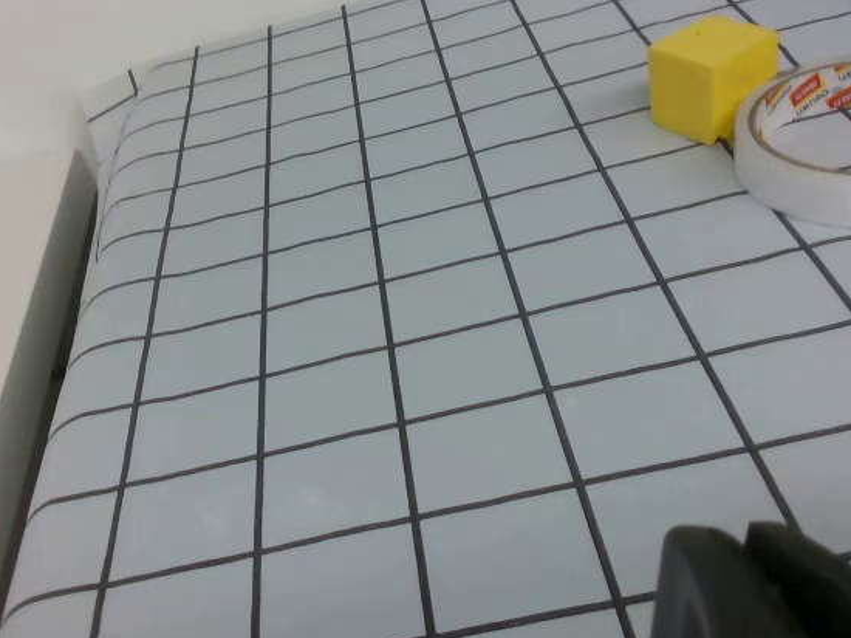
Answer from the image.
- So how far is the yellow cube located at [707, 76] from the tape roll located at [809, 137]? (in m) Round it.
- 0.05 metres.
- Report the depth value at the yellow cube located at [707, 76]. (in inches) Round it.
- 14 inches.
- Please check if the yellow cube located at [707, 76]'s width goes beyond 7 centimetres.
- No.
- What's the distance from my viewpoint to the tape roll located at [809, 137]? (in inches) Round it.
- 15 inches.
